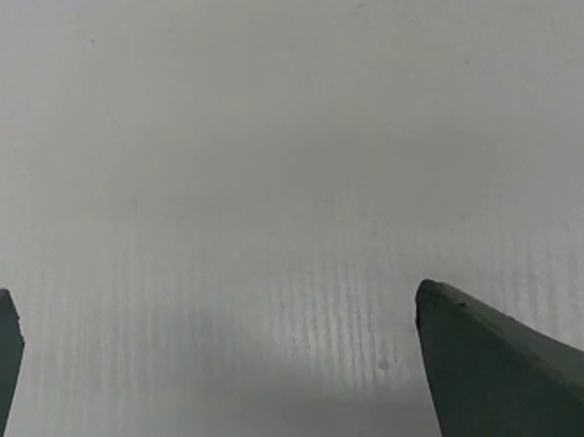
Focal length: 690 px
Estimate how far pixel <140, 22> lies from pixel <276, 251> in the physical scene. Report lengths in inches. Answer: 4.0 inches
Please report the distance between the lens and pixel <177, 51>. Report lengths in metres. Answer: 0.246 metres
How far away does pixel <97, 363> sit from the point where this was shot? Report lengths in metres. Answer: 0.228 metres
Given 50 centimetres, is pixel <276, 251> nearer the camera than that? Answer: yes
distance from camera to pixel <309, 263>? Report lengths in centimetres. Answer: 22.2 centimetres
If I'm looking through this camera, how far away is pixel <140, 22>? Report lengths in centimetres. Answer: 25.1 centimetres
